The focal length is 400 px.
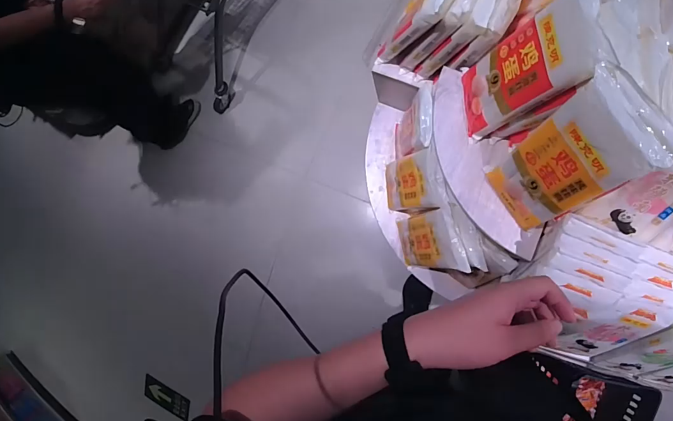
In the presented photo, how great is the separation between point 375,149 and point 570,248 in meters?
0.601

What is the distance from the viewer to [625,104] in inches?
11.96

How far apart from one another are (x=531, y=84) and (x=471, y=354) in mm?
333

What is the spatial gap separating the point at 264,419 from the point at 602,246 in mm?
478

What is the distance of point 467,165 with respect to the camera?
585 mm

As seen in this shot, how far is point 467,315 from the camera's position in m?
0.325

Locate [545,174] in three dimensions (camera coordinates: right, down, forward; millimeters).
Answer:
(261, -49, 447)

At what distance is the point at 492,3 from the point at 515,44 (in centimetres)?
8.9

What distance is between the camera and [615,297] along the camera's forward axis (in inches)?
17.58

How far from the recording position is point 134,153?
1.702 meters

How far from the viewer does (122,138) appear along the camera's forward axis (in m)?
1.667

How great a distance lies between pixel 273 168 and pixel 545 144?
134.7 cm

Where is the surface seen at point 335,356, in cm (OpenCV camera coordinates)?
(-0.7, 13.7, 35.8)

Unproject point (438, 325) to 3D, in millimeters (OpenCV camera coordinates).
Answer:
(87, 101, 326)

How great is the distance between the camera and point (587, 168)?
0.378 metres

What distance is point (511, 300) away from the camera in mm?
321

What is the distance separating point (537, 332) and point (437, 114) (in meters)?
0.399

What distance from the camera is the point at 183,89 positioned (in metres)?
1.663
